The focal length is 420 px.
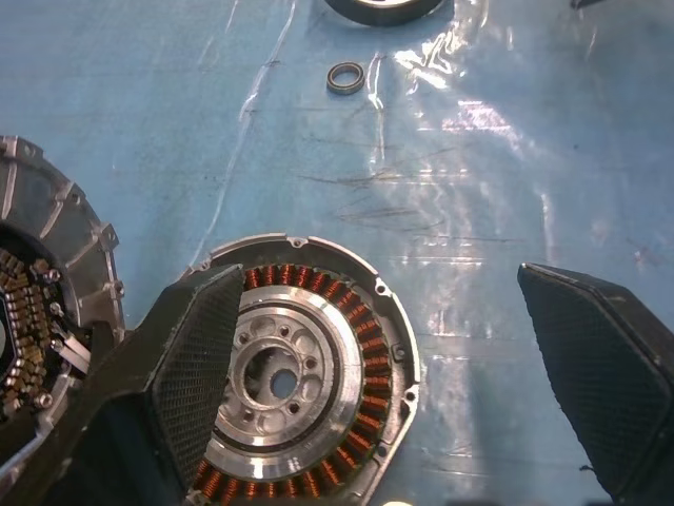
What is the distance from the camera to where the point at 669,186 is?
174 mm

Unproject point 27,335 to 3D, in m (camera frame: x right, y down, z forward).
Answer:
(-0.077, 0.020, 0.102)

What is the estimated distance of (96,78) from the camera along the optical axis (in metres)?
0.252

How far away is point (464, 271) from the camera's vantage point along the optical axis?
0.169 m

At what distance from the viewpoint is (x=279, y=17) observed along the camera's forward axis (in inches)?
9.93

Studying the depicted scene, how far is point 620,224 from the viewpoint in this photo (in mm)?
169

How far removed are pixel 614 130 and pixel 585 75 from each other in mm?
36

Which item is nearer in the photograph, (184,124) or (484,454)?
(484,454)

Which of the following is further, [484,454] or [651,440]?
[484,454]

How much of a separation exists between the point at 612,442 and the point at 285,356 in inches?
3.86

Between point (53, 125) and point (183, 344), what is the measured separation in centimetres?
24.1

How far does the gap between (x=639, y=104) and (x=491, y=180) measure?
3.29 inches

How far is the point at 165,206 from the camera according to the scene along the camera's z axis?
8.00 inches

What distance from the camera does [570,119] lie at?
194mm

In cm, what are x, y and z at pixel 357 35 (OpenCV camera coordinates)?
(1.2, -12.7, 23.7)

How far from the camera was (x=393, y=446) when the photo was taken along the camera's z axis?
0.120m

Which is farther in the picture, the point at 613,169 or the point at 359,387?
the point at 613,169
